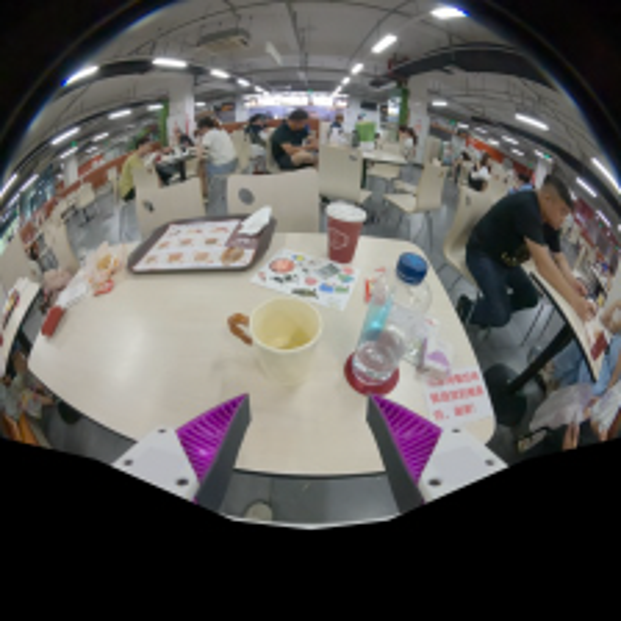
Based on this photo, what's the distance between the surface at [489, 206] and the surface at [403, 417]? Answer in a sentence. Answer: I'd say 161.6 centimetres.
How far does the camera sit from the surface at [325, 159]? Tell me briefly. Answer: About 155.4 centimetres.
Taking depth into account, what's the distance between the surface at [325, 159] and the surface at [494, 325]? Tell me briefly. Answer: Straight line: 157.4 centimetres.
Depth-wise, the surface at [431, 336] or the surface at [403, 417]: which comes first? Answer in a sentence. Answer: The surface at [403, 417] is closest.
